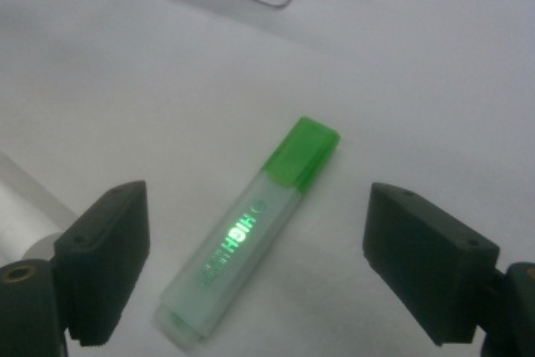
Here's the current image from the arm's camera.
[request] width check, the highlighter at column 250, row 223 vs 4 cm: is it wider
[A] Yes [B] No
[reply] [B]
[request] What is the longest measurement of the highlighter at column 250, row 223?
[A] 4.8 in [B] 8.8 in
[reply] [A]
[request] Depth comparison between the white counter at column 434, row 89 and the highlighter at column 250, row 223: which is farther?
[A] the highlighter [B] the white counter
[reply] [B]
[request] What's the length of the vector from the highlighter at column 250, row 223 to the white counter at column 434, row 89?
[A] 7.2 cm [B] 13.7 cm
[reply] [B]
